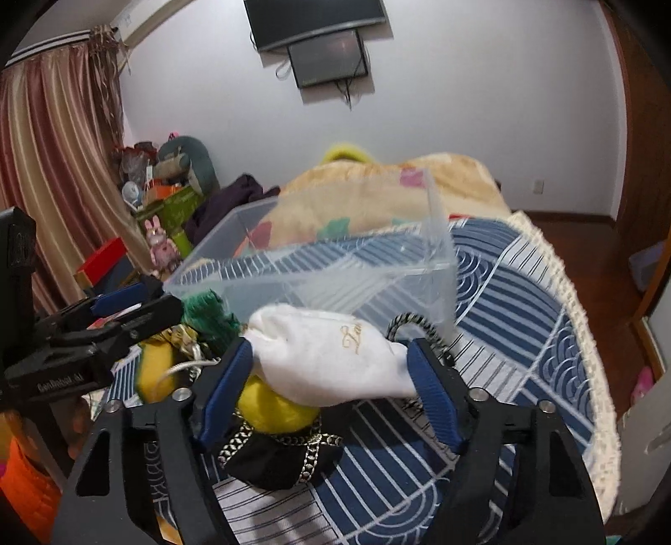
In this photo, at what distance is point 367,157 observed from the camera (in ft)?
4.528

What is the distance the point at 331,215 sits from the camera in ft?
1.014

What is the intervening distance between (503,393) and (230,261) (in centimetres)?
31.7

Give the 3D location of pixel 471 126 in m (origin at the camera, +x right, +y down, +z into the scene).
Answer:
(0.810, -0.859, 1.116)

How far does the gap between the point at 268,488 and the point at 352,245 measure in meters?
0.257

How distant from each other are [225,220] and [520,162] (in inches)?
66.10

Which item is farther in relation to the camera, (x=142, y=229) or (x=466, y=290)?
(x=142, y=229)

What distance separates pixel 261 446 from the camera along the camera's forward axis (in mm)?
122

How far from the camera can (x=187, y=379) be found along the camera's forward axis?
15.4 cm

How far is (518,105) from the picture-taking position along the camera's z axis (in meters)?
0.922

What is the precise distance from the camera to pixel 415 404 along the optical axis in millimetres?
144

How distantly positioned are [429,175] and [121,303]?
30.3cm

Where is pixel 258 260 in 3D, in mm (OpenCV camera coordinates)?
(-94, -25, 346)

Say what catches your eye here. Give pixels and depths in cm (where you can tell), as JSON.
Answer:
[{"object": "yellow ball", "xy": [273, 409], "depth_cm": 11.9}, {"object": "white cloth pouch", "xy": [331, 356], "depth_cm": 11.4}, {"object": "black chain bag", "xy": [273, 457]}]

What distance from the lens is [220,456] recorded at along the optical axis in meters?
0.113

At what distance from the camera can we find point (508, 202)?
4.368 feet

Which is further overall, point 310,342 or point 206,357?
point 206,357

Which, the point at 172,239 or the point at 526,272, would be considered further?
the point at 172,239
